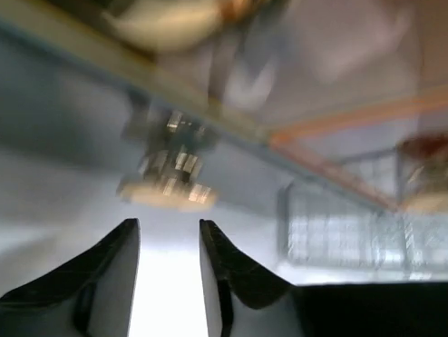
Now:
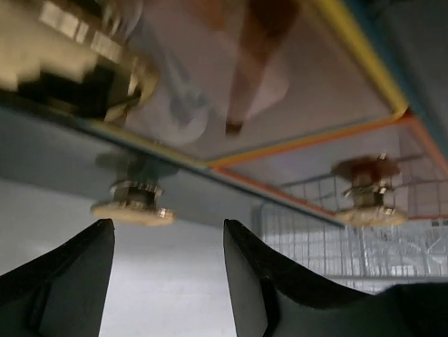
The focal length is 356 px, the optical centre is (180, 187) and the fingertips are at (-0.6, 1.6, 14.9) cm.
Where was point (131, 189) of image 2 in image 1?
[167, 161]
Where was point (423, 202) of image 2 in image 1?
out of view
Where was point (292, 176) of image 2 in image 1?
[353, 151]
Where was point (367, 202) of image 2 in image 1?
[438, 186]
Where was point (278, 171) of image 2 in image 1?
[341, 144]
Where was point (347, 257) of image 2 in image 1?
[386, 247]
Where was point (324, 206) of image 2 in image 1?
[377, 188]
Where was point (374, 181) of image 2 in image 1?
[447, 162]
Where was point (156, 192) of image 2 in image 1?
[195, 165]
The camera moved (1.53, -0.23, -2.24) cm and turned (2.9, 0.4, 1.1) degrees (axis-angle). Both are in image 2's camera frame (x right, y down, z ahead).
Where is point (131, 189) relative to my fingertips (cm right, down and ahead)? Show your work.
Same point in image 1: (167, 161)
Lens distortion: small
With the camera's turn undone = (167, 161) rotated by (-2.9, -0.4, -1.1) degrees = (164, 179)
Parallax in x = 164 - 131 = 33 px
Pixels from centre = 164 - 180 = -16 px
Depth = (focal length * move right - pixels from centre * move ahead) / parallax = (356 * 1.53 - (-16) * (-2.24)) / 33 = (544.68 - 35.84) / 33 = 508.84 / 33 = 15.4 cm
Right of the camera = (x - centre x) * depth / focal length = (131 - 180) * 15.4 / 356 = -2.1 cm
Down from the camera = (y - centre y) * depth / focal length = (189 - 187) * 15.4 / 356 = 0.1 cm
From the fingertips = (right, down, depth) - fingertips = (-2.1, 0.1, 15.4) - (-0.6, 1.6, 14.9) = (-1.5, -1.5, 0.5) cm
If I closed now, would that point be between the fingertips? maybe
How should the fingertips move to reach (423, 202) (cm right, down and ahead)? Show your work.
Same point in image 1: out of view, so can't triangulate
Estimated depth ≈ 17.9 cm
Right of the camera ≈ 12.4 cm
Down from the camera ≈ 0.7 cm
From the fingertips = (right, down, depth) - fingertips = (12.4, 0.7, 17.9) - (-0.6, 1.6, 14.9) = (13.0, -0.9, 3.0) cm
If I closed now, would that point be between the fingertips? no
